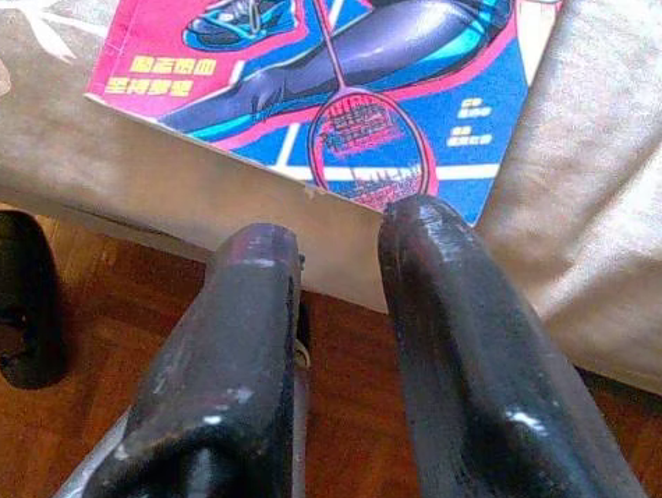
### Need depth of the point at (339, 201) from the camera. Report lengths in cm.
22.7 cm

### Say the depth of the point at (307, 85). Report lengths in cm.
20.9 cm

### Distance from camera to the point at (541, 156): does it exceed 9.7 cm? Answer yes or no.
yes

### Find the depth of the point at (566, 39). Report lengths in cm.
21.3 cm

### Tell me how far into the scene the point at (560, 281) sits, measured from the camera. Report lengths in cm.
22.8 cm

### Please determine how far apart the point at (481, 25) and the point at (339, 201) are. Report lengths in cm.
8.3 cm

